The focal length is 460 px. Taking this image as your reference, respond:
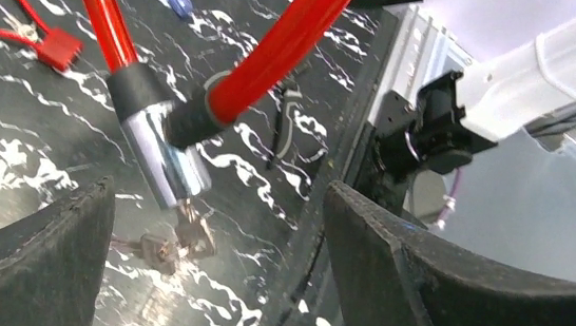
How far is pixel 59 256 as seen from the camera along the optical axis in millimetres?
96

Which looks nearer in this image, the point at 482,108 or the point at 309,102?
the point at 482,108

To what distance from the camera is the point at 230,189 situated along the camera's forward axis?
473 mm

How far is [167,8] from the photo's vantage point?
0.50m

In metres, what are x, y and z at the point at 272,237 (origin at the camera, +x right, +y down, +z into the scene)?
(-0.018, 0.077, 0.482)

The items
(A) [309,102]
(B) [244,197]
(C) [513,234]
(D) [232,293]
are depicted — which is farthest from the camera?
(C) [513,234]

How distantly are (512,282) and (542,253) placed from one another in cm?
72.6

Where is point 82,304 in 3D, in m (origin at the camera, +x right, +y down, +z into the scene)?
(-0.054, 0.037, 0.115)

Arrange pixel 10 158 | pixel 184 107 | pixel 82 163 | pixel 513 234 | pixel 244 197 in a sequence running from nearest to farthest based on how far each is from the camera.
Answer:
1. pixel 184 107
2. pixel 10 158
3. pixel 82 163
4. pixel 244 197
5. pixel 513 234

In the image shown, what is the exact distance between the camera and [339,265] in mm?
134

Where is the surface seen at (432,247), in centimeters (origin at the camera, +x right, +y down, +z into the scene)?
(2.8, 1.6, 9.5)

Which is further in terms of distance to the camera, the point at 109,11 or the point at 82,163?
the point at 82,163

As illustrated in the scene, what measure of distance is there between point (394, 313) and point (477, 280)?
0.03 meters

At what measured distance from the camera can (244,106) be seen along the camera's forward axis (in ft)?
0.51

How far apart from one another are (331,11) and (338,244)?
0.07 m

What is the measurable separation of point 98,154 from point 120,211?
58 millimetres

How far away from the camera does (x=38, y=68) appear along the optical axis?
40.1 cm

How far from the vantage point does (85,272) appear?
4.61 inches

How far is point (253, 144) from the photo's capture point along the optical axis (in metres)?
0.51

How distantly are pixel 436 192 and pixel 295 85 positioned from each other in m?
0.23

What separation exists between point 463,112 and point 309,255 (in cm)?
21.1

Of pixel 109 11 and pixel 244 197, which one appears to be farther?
pixel 244 197

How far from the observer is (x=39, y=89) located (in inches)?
15.55
